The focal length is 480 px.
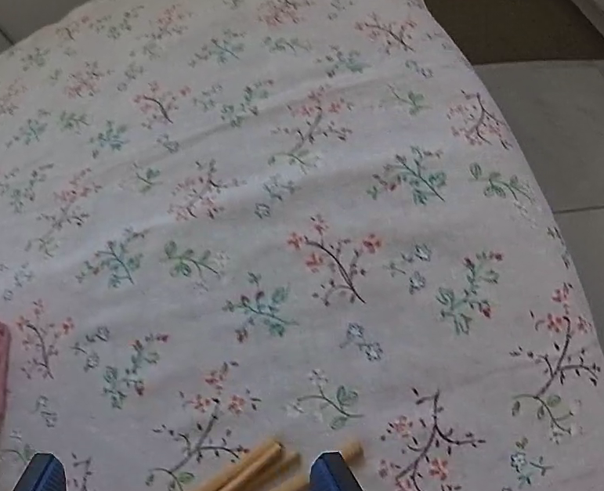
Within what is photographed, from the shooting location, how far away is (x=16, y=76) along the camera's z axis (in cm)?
47.3

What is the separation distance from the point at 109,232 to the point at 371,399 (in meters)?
0.215

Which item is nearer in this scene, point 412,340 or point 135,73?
point 412,340

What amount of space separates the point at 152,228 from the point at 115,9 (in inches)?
13.06

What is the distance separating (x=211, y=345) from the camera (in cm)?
26.9

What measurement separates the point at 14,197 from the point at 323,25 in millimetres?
314

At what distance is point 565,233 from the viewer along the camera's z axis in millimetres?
612

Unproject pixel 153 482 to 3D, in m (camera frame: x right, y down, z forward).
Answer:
(-0.079, 0.131, 0.234)

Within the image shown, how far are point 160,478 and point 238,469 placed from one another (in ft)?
0.159

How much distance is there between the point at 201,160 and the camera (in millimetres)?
345

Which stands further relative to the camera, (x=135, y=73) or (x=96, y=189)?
(x=135, y=73)

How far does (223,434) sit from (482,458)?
14.0cm

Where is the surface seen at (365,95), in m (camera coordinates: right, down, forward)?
(0.050, -0.112, 0.345)

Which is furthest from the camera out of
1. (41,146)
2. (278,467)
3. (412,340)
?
(41,146)

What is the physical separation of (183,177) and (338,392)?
0.626ft

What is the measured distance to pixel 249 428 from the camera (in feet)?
0.795

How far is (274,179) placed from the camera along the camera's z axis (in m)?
0.316

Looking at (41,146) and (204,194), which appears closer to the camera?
(204,194)

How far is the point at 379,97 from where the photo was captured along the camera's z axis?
1.122 feet

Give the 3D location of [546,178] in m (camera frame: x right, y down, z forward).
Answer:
(0.372, -0.114, 0.657)

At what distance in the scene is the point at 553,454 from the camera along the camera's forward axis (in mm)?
209

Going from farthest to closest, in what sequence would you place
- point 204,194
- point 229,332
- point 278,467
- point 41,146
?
point 41,146
point 204,194
point 229,332
point 278,467

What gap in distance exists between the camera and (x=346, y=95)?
0.348 meters
